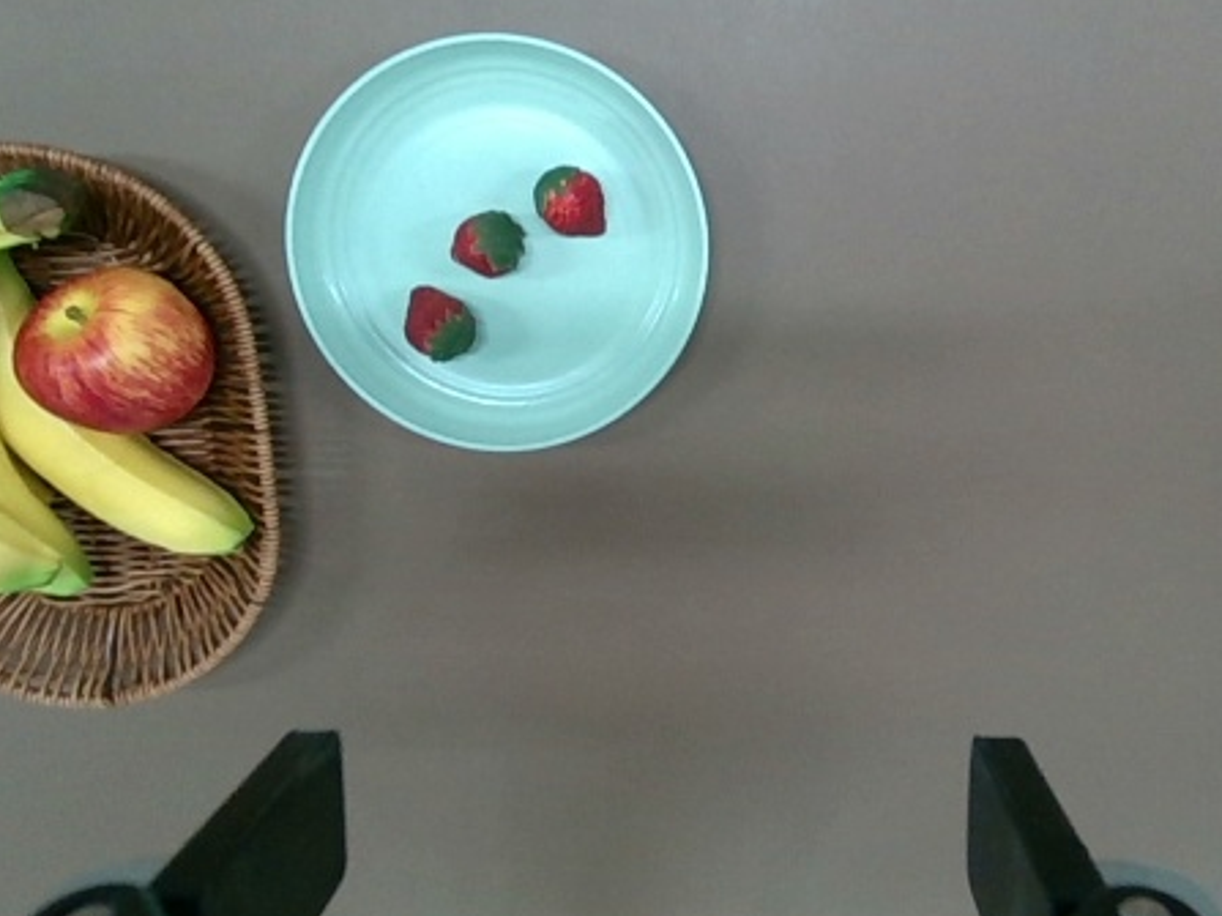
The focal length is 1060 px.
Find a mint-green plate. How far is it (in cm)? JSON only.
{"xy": [449, 132], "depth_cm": 50.5}
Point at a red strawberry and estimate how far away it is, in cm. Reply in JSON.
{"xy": [569, 195], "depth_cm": 49.4}
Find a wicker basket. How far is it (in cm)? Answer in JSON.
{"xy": [162, 616], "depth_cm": 54.0}
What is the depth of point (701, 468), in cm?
55.5
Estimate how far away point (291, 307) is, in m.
0.53
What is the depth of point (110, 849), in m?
0.59
